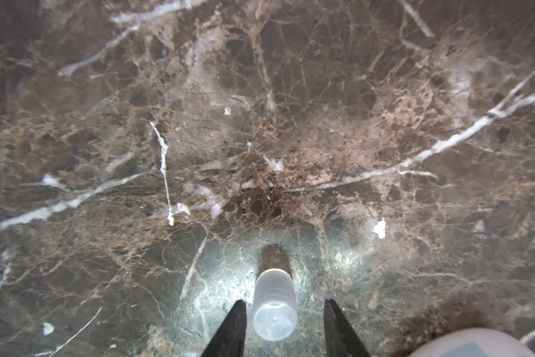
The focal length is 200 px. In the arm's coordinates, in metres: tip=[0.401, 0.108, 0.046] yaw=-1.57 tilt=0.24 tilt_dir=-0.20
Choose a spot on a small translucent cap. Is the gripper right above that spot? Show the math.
Small translucent cap: pixel (275, 312)
Where the gripper would land: (279, 253)
Offset right in the image ≈ -0.004 m
Offset up in the image ≈ -0.017 m
Image right, in the arm's axes = (cos(yaw), sin(yaw)) = (cos(-1.57), sin(-1.57)) = (0.001, -1.000)
Image up, in the arm's axes = (-sin(yaw), cos(yaw)) = (1.000, 0.001)
Move = offset right * image right + offset up * image up = -0.004 * (0.001, -1.000) + (-0.017) * (1.000, 0.001) = (-0.017, 0.004) m
Goal = tip + move = (0.401, 0.108) + (-0.017, 0.004) = (0.384, 0.112) m
Length of the move = sqrt((-0.017)^2 + 0.004^2) = 0.017 m
Lined up (within 0.02 m)? 0.017 < 0.02, so yes
